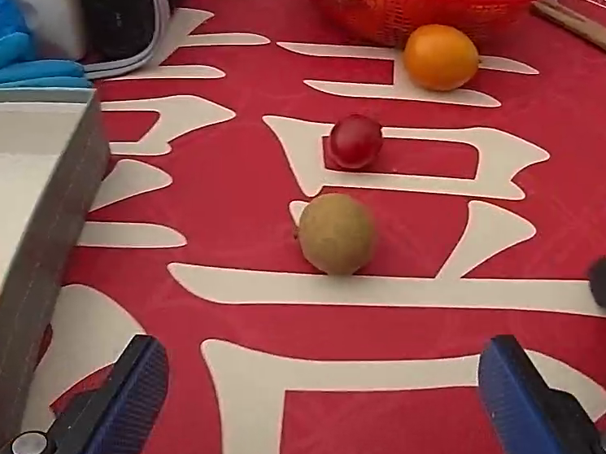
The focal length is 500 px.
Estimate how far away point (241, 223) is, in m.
0.182
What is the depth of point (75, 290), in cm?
15.9
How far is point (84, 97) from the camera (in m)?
0.178
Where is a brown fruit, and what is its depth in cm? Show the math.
Pixel: (336, 228)
Endpoints: (302, 213), (371, 255)
Span in pixels = √((371 - 302)² + (255 - 213)²) = 81 px
Real span ≈ 2.6 cm
Distance = focal length × real span / span in pixels = 500 × 2.6 / 81 = 16.0 cm
